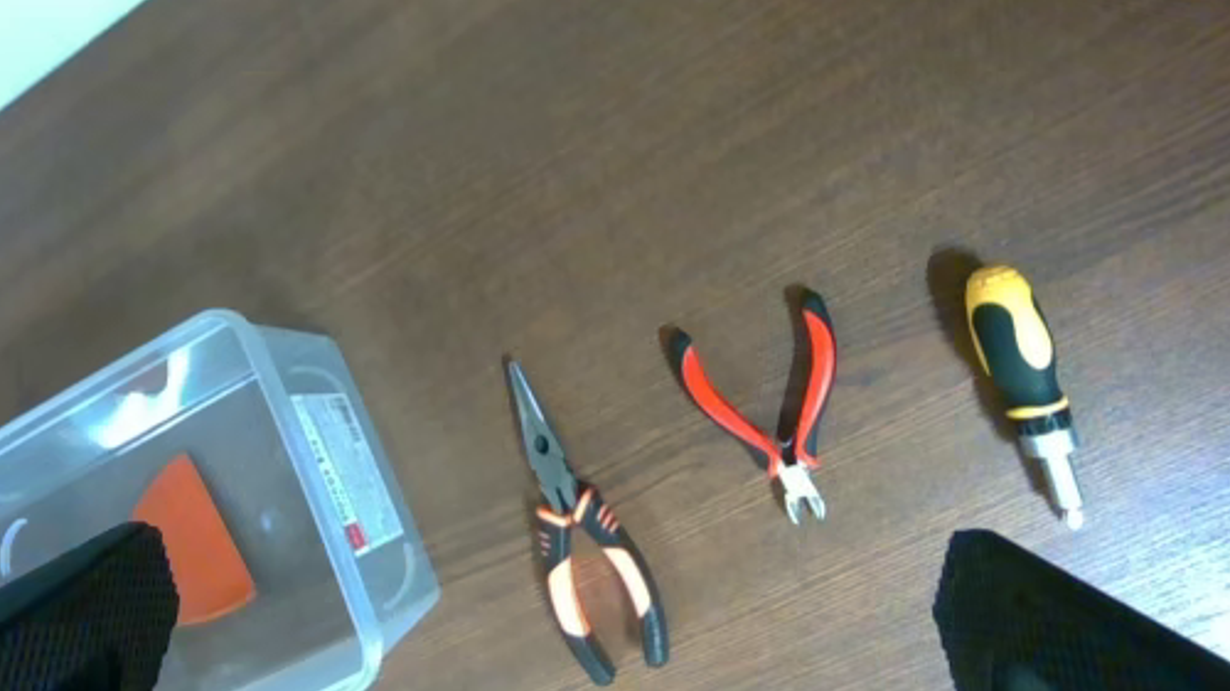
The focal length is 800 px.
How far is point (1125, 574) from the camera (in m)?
0.35
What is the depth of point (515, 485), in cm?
42.5
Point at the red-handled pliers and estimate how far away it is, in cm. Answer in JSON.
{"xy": [788, 453], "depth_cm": 38.4}
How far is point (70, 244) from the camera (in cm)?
51.8
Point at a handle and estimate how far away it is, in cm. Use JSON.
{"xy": [1012, 335], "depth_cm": 34.4}
